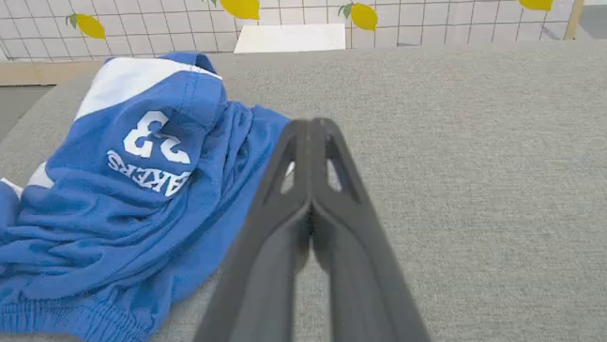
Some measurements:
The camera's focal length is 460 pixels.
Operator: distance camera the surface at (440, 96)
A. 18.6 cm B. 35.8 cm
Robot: B
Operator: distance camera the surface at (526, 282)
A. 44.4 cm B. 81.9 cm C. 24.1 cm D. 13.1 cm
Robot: C
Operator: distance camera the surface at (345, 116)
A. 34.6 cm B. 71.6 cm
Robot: A
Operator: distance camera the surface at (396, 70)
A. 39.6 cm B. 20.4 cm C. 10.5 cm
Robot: A
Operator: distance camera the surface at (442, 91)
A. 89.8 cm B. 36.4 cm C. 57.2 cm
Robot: B
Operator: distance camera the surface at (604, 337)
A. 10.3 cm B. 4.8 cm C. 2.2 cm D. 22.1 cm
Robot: D
